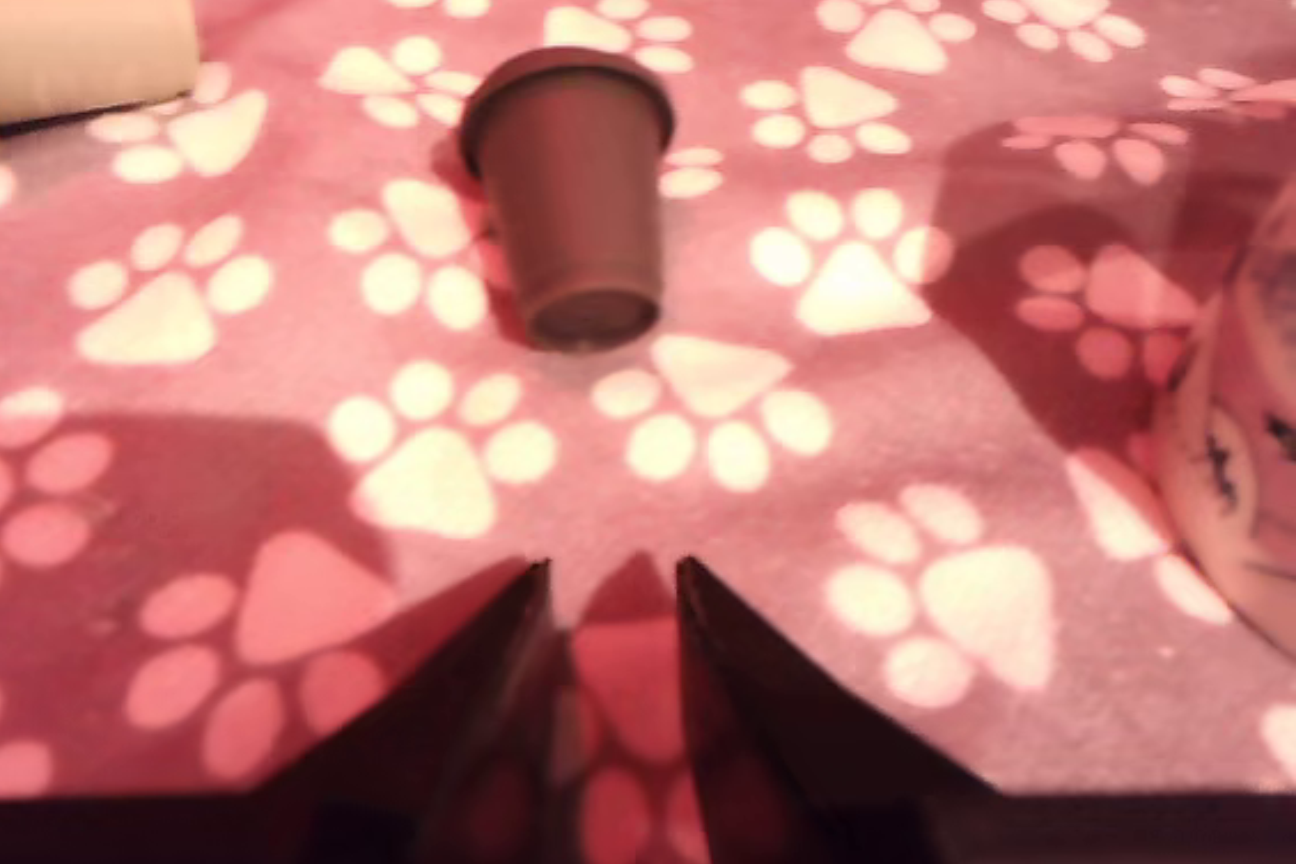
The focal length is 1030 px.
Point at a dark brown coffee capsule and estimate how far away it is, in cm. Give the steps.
Pixel: (567, 193)
Edges: (556, 49), (556, 349)
Apparent size = 349 − 49 = 300 px
Actual size ≈ 4.6 cm
Distance from the camera = focal length × actual size / apparent size = 1030 × 4.6 / 300 = 15.8 cm
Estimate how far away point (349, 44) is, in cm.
20.6
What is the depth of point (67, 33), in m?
0.172
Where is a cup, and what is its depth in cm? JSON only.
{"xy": [1242, 473], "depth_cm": 13.7}
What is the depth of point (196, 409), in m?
0.151
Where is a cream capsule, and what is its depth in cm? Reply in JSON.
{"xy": [47, 28], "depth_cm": 17.0}
